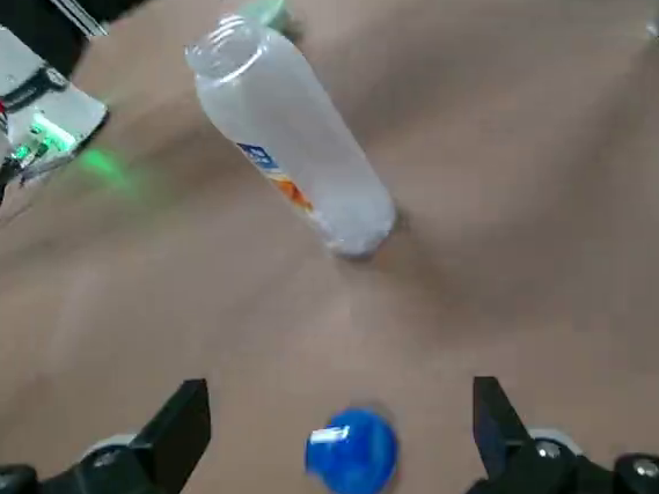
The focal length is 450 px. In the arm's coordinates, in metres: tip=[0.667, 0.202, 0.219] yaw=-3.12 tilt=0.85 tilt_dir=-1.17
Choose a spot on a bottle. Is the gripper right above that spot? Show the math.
Bottle: at (261, 94)
Where the gripper would land: (480, 470)
Gap right in the picture ~ -0.082 m
Gap up in the picture ~ 0.223 m
Picture right, in the arm's axes = (cos(yaw), sin(yaw)) = (cos(-3.12), sin(-3.12)) = (-1.000, -0.022)
Picture up, in the arm's axes = (-sin(yaw), cos(yaw)) = (0.022, -1.000)
Move = gap right * picture right + gap up * picture up = -0.082 * (-1.000, -0.022) + 0.223 * (0.022, -1.000) = (0.087, -0.221) m
Goal = tip + move = (0.667, 0.202) + (0.087, -0.221) = (0.754, -0.019) m
Distance to move = sqrt(0.087**2 + (-0.221)**2) = 0.238 m
Lined up (within 0.02 m)? 0.238 >= 0.02, so no
